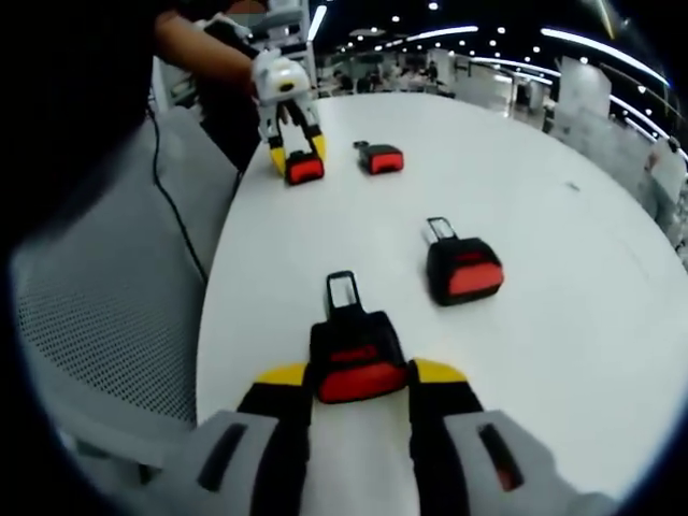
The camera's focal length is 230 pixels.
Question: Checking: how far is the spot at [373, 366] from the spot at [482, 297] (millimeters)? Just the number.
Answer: 98

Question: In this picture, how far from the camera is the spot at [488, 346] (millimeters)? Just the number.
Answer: 126

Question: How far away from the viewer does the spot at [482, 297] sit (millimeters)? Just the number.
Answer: 146

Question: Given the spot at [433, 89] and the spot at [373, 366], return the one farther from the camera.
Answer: spot at [433, 89]

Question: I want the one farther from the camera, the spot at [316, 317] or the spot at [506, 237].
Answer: spot at [506, 237]

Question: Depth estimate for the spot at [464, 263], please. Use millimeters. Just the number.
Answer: 140

